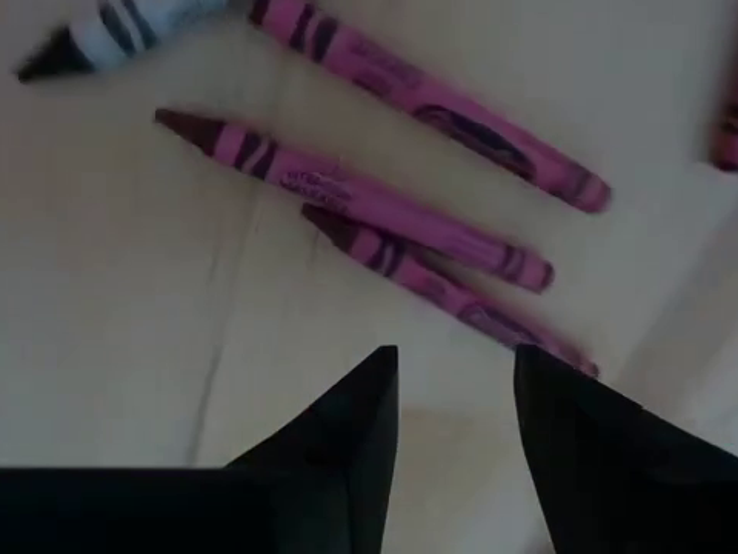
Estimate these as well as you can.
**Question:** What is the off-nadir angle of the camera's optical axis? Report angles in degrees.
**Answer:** 28 deg

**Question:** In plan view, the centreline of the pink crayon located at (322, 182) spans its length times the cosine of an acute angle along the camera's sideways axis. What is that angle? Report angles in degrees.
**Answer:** 25 deg

